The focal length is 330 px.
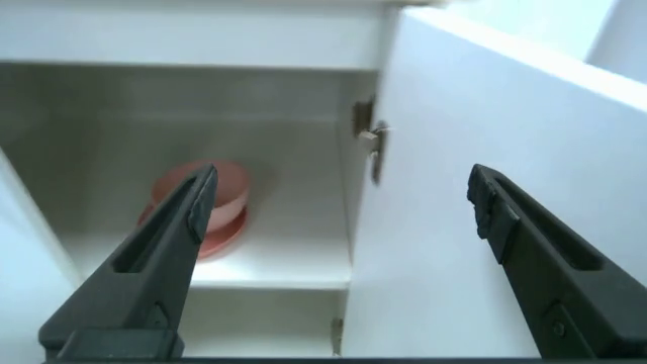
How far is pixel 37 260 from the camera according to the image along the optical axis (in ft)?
1.258

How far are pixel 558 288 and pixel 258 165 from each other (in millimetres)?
565

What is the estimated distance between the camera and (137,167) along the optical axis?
60.0 cm

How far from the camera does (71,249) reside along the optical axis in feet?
1.521

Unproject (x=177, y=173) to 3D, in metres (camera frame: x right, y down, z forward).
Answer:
(-0.221, -0.014, 0.496)

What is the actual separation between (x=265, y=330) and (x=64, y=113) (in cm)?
64.7

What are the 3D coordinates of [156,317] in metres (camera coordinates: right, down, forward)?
(-0.039, 0.031, 0.075)

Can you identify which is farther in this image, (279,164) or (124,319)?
(279,164)

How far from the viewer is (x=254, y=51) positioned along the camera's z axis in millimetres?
213

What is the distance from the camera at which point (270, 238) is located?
0.482 metres

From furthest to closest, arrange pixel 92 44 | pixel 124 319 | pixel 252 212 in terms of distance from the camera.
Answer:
1. pixel 252 212
2. pixel 92 44
3. pixel 124 319

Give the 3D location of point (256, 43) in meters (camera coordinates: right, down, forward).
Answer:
(-0.043, -0.089, 0.209)

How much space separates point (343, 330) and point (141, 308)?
0.482 meters

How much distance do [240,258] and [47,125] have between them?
1.908ft

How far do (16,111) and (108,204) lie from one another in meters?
0.343

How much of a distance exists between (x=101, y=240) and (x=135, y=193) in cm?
9.9

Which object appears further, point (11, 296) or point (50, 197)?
point (50, 197)

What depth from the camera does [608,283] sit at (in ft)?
0.228

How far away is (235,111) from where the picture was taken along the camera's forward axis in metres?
0.744

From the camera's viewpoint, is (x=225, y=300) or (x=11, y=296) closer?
(x=11, y=296)

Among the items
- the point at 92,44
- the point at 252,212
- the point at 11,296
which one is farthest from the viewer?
the point at 252,212

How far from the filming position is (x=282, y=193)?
550 millimetres

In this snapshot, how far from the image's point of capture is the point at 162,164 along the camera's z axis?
609 mm
